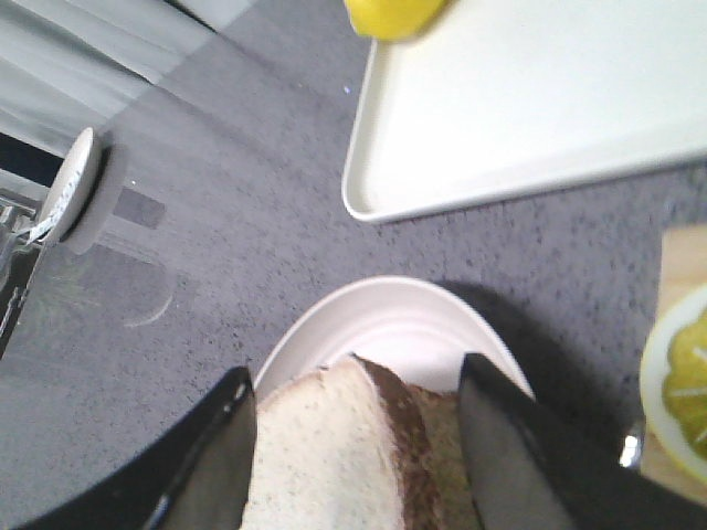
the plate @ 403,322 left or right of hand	right
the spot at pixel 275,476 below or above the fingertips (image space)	below
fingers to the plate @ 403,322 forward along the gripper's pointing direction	13 cm
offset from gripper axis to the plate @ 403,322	right by 2 cm / down by 5 cm
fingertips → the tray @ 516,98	20 cm
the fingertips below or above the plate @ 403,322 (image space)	below
